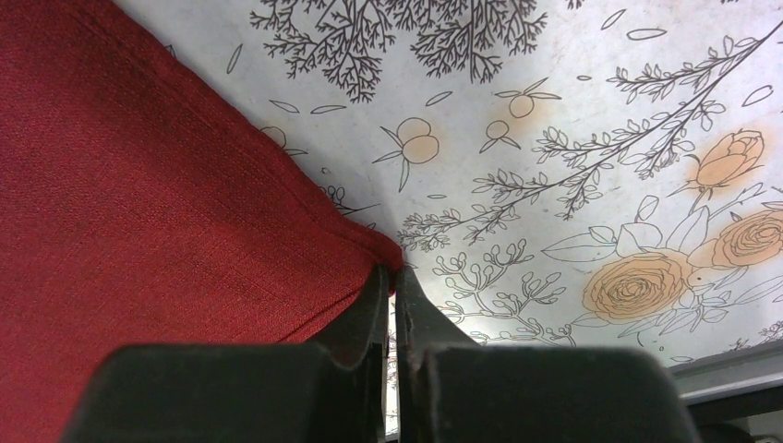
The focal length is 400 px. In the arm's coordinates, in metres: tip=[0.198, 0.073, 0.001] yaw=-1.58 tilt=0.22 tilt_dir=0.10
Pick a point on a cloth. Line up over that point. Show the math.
Cloth: pixel (177, 240)
Going straight down, the gripper lands at: (393, 274)
Error right in the image ≈ -0.076 m
Error up in the image ≈ 0.017 m
Image right, in the arm's axes = (cos(yaw), sin(yaw)) = (cos(-1.58), sin(-1.58)) = (-0.009, -1.000)
Image up, in the arm's axes = (-sin(yaw), cos(yaw)) = (1.000, -0.009)
Move = error right * image right + error up * image up = -0.076 * (-0.009, -1.000) + 0.017 * (1.000, -0.009) = (0.018, 0.076) m
New position = tip + move = (0.198, 0.073) + (0.018, 0.076) = (0.216, 0.149) m
Distance to move = sqrt(0.018^2 + 0.076^2) = 0.078 m
Lined up before the move (within 0.02 m)? 0.078 >= 0.02, so no
